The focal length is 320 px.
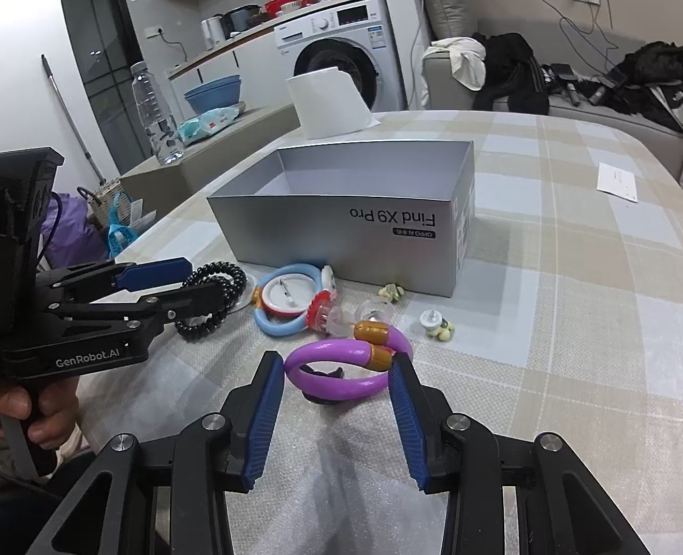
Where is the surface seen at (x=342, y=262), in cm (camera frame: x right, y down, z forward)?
(0.0, -1.0, 20.6)

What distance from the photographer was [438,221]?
0.15 metres

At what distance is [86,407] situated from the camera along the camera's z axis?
17.0 centimetres

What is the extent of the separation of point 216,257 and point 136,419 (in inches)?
6.57

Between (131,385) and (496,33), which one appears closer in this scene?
(131,385)

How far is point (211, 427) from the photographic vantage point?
2.79 inches

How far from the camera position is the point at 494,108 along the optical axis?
947 mm

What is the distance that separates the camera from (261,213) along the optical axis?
211 millimetres

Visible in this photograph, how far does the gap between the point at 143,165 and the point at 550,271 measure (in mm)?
823

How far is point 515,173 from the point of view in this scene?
28.8 centimetres

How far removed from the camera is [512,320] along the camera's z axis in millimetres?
159

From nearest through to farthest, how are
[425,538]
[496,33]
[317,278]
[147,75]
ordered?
[425,538] → [317,278] → [147,75] → [496,33]

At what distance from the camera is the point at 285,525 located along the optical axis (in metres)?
0.10

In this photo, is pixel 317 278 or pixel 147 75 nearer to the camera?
pixel 317 278

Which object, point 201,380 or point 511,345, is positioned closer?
point 511,345

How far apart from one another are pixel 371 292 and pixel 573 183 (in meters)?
0.25

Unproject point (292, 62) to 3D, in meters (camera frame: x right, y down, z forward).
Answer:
(-0.247, -1.093, 1.349)

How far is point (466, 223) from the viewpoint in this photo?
201 millimetres

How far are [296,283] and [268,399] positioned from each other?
4.94 inches

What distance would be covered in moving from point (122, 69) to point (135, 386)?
2511mm

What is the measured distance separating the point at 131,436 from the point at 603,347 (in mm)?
207

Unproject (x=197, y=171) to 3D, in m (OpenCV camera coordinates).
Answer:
(-0.257, -0.190, 0.509)

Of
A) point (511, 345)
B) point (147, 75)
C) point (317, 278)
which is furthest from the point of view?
point (147, 75)
